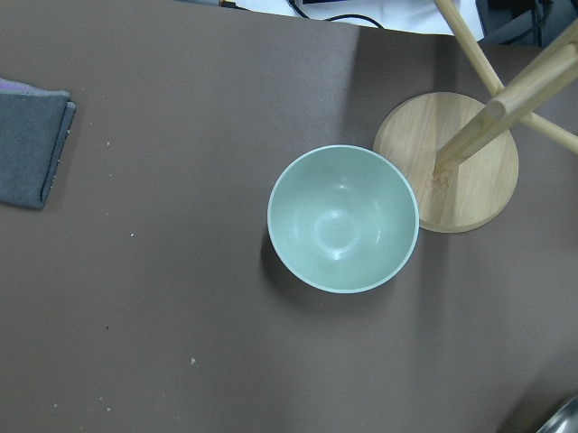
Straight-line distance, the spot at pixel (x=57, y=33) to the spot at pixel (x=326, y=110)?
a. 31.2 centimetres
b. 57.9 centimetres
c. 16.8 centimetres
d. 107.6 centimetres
a.
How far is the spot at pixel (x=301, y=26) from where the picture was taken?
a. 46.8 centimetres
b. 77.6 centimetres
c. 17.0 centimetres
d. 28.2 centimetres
a.
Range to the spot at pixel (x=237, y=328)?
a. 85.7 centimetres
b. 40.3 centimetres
b.
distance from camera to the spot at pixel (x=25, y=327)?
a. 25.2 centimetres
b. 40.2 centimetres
b.
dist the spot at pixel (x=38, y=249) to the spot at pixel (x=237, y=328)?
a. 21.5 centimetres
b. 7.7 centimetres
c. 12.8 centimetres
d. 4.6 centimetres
a.
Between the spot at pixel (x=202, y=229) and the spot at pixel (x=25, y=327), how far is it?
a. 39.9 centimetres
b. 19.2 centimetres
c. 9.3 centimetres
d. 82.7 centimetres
b.
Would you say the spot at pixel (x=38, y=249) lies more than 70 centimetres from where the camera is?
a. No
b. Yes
a.
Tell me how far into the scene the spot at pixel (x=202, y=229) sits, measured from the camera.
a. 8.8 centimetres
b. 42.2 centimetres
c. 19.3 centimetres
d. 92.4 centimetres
b.
